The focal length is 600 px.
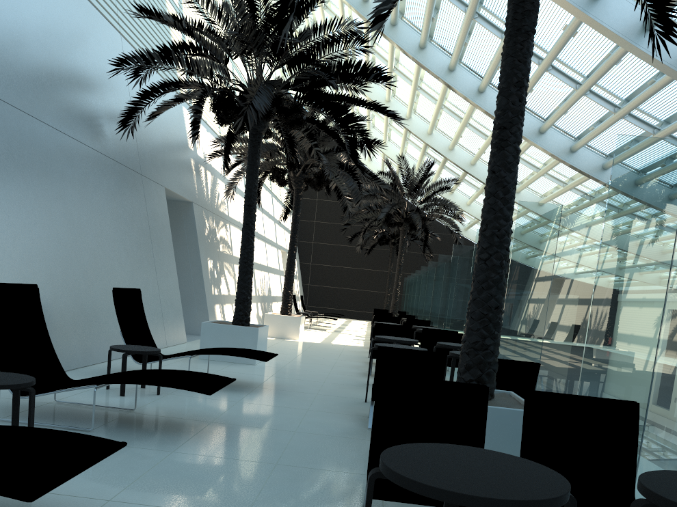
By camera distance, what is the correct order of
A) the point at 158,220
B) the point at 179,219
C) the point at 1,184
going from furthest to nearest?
the point at 179,219
the point at 158,220
the point at 1,184

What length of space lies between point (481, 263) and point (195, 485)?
9.16 ft

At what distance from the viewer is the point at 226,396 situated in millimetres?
6971

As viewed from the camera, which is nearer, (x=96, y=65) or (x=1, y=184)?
(x=1, y=184)

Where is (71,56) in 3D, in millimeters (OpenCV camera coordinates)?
(-3992, -2887, 9589)

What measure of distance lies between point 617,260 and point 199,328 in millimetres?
11812

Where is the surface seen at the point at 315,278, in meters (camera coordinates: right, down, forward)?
(-1.35, 1.48, 35.44)

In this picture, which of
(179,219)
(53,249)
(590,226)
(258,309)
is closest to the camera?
(590,226)

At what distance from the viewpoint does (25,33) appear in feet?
27.3

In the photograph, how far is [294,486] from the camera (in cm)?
392

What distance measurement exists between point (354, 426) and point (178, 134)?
10.4 m

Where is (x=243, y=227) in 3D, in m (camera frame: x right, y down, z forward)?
(-1.69, -0.45, 10.87)

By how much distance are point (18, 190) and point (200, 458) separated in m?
4.70

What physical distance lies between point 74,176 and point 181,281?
20.0 ft

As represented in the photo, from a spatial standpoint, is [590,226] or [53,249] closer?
[590,226]

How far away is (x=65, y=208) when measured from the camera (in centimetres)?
845

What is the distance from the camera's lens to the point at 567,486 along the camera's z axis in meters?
1.97

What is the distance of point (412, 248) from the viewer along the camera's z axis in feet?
116

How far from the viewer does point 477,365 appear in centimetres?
475

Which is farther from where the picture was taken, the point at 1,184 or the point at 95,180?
the point at 95,180

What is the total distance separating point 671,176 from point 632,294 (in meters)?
0.84

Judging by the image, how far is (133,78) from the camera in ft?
36.0

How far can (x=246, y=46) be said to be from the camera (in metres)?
9.91
